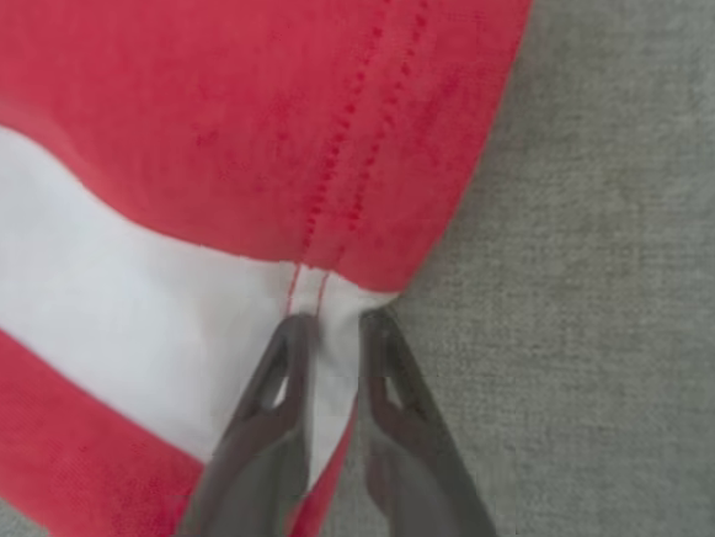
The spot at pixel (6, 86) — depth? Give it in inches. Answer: 3.6
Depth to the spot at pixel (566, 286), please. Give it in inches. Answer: 3.5
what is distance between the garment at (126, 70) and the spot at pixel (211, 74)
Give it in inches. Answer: 0.5
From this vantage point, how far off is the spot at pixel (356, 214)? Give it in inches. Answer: 3.4
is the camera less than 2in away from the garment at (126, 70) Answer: no
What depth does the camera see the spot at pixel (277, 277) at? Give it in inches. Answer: 3.7
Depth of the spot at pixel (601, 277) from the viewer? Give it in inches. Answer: 3.5
